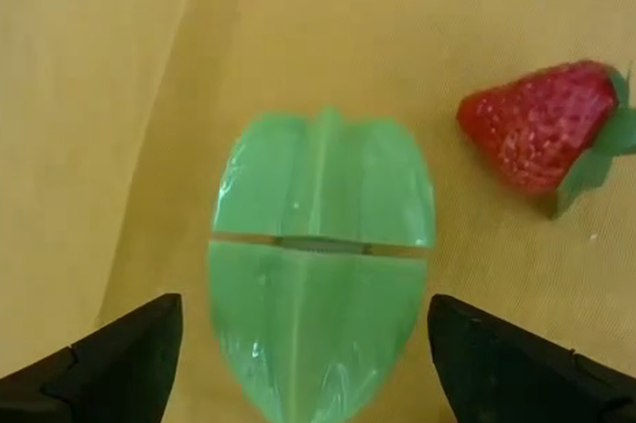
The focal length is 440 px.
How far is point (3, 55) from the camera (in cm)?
14.3
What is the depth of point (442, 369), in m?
0.10
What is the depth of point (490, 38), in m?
0.12
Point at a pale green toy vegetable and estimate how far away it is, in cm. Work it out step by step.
Pixel: (328, 190)
Edges: (210, 251), (422, 294)
Apparent size = sqrt((422 - 210)^2 + (294 - 251)^2) = 216 px
Physical size: about 4.9 cm
Depth = focal length * physical size / apparent size = 440 * 4.9 / 216 = 10.0 cm
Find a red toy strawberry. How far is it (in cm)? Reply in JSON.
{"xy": [550, 124], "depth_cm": 9.8}
